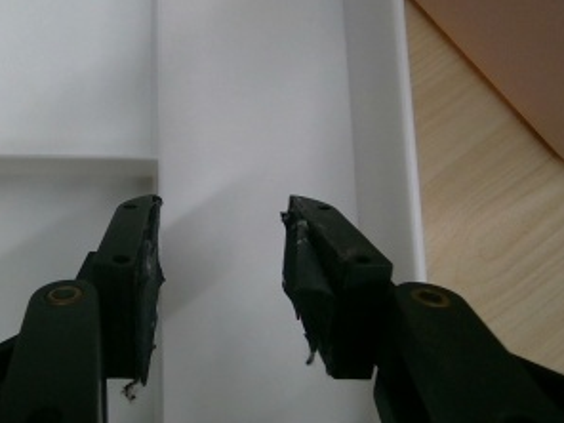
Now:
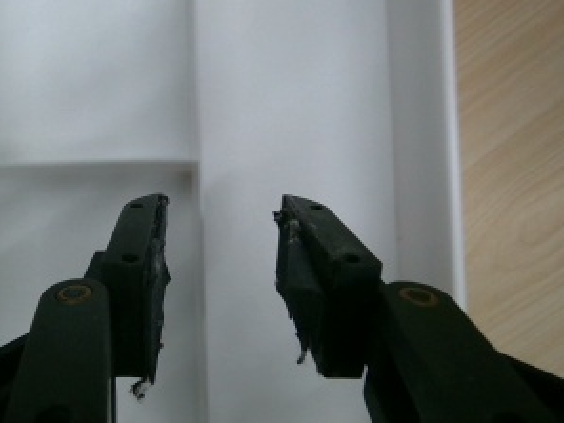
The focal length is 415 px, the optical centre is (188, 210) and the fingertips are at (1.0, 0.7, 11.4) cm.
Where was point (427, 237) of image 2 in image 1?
[391, 247]
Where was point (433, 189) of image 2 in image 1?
[393, 199]
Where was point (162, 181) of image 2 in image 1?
[121, 185]
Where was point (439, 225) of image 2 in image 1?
[401, 234]
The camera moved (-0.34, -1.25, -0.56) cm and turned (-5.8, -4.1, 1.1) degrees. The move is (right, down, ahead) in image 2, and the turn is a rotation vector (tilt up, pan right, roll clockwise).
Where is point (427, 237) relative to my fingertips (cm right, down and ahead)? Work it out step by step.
Same point in image 1: (391, 247)
Lens distortion: small
Corrected for the turn = (391, 247) rotated by (5.8, 4.1, -1.1) degrees = (429, 201)
Disparity in y = 201 - 237 = -36 px
Pixels from centre = 201 - 210 = -9 px
Depth = (focal length * move down - pixels from centre * move ahead) / disparity = (415 * (-1.25) - (-9) * (-0.56)) / (-36) = (-518.75 - 5.04) / (-36) = -523.79 / (-36) = 14.5 cm
Right of the camera = (x - centre x) * depth / focal length = (427 - 188) * 14.5 / 415 = 8.4 cm
Down from the camera = (y - centre y) * depth / focal length = (237 - 210) * 14.5 / 415 = 0.9 cm
Offset = (right, down, depth) - fingertips = (8.4, 0.9, 14.5) - (1.0, 0.7, 11.4) = (7.4, 0.2, 3.1) cm
Would closing now pinch that exact spot? no
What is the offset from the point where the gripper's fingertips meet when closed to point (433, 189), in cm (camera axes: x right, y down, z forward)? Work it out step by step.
Same point in image 1: (393, 199)
Lens distortion: small
Corrected for the turn = (393, 199) rotated by (5.8, 4.1, -1.1) degrees = (433, 151)
Disparity in y = 151 - 189 = -38 px
Pixels from centre = 151 - 210 = -59 px
Depth = (focal length * move down - pixels from centre * move ahead) / disparity = (415 * (-1.25) - (-59) * (-0.56)) / (-38) = (-518.75 - 33.04) / (-38) = -551.79 / (-38) = 14.5 cm
Right of the camera = (x - centre x) * depth / focal length = (433 - 188) * 14.5 / 415 = 8.6 cm
Down from the camera = (y - centre y) * depth / focal length = (189 - 210) * 14.5 / 415 = -0.7 cm
Offset = (right, down, depth) - fingertips = (8.6, -0.7, 14.5) - (1.0, 0.7, 11.4) = (7.6, -1.4, 3.1) cm
Would closing now pinch that exact spot? no
